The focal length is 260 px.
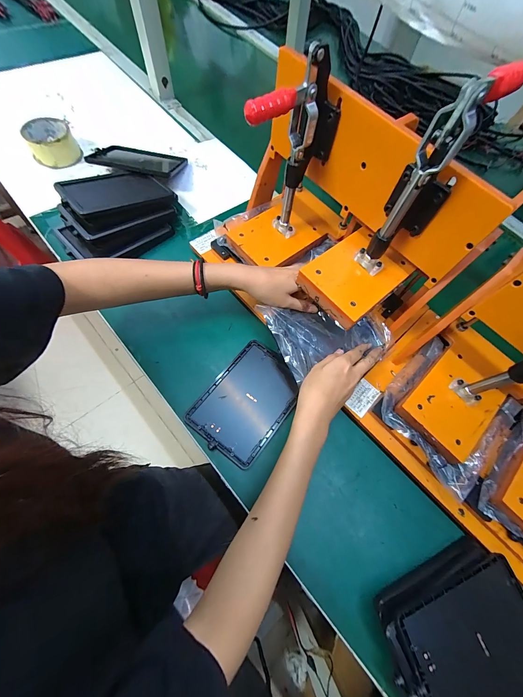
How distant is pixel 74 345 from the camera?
46.92 inches

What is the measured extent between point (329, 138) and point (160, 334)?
1.221 feet

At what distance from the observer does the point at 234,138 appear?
1466 millimetres

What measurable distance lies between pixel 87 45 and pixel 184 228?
0.768 meters

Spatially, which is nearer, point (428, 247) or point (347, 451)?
point (428, 247)

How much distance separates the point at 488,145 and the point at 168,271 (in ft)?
3.137

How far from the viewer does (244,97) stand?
1.269m

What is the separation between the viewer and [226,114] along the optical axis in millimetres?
1349

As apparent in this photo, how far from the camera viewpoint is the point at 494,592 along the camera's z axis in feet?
0.933

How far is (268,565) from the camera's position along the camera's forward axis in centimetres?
25.2

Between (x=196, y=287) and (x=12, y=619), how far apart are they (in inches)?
12.86

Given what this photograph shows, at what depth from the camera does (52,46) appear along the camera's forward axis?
0.824m

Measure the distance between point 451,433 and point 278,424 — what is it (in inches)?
9.30

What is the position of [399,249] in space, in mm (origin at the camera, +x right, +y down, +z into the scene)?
(186, -132, 349)

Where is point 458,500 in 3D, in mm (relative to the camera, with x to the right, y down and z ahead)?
(261, 201, 330)

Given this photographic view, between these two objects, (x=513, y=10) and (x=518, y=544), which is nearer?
(x=513, y=10)

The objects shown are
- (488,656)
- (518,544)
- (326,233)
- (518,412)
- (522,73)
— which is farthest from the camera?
(326,233)

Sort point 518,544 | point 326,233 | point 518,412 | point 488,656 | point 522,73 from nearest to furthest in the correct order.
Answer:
point 522,73 → point 488,656 → point 518,544 → point 518,412 → point 326,233

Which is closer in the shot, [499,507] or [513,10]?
[513,10]

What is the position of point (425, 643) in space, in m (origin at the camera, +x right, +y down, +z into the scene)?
(0.174, 0.312, 0.261)

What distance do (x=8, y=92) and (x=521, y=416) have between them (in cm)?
128.8

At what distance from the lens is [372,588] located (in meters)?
0.312

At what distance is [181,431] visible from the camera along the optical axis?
105.5 centimetres
